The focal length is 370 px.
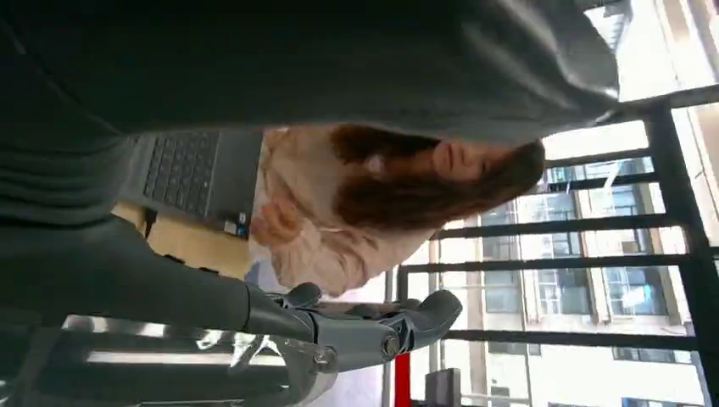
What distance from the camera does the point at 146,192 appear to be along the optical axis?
475 mm

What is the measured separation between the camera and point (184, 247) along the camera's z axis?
0.536 m

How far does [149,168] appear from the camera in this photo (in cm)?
47.9

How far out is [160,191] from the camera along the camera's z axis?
49.3 cm

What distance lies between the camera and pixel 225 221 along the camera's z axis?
597 mm

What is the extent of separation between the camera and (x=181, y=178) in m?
0.526

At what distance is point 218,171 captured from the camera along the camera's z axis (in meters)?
0.590

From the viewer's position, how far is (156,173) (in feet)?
1.606

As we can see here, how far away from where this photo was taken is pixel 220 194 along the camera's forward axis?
591mm
